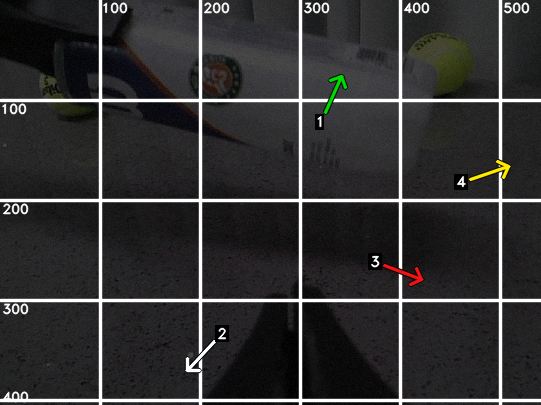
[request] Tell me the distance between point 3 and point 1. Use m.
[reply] 0.150
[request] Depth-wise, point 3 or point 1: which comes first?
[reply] point 1
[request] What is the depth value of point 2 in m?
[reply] 0.305
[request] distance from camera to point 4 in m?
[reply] 0.463
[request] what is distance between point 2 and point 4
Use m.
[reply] 0.318
